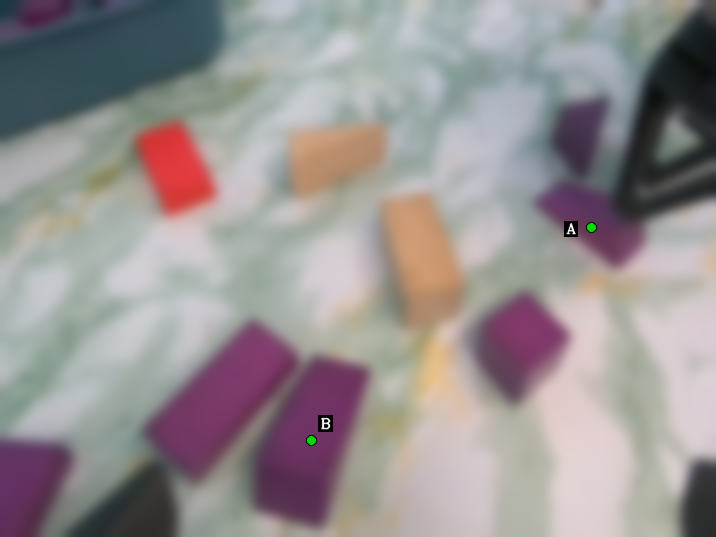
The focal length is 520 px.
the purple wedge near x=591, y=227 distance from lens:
30 cm
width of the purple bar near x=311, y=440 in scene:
3 cm
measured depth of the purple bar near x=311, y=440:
20 cm
